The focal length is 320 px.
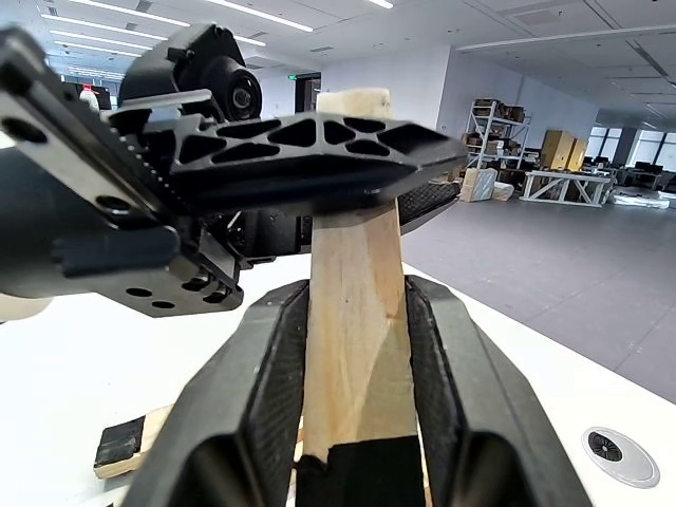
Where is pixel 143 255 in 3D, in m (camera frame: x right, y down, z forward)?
(-0.061, -0.004, 0.095)

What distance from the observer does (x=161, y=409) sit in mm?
271

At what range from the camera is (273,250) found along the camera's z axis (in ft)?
0.49

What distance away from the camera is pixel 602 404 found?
331mm

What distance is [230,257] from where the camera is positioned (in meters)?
0.13

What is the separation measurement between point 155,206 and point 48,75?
3.5 centimetres

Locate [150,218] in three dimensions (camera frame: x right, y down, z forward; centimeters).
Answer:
(-5.8, -1.5, 9.3)

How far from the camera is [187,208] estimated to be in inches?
3.85

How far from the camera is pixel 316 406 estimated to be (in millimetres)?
86

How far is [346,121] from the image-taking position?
0.300 ft

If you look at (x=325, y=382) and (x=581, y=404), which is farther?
(x=581, y=404)

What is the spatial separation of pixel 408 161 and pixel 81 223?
9.9 cm

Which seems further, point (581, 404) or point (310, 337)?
point (581, 404)

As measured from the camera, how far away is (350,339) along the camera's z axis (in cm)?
9.1

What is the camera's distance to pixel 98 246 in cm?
9.5

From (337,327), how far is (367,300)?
0.01m

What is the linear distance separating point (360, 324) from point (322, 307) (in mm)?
12

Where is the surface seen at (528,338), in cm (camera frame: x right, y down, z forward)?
(23.9, 9.3, 43.3)

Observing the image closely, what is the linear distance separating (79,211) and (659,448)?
44.5 cm

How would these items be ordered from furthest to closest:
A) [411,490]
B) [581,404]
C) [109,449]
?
[581,404]
[109,449]
[411,490]

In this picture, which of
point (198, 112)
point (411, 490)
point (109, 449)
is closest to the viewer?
point (411, 490)

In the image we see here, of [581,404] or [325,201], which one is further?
[581,404]

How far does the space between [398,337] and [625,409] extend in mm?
379
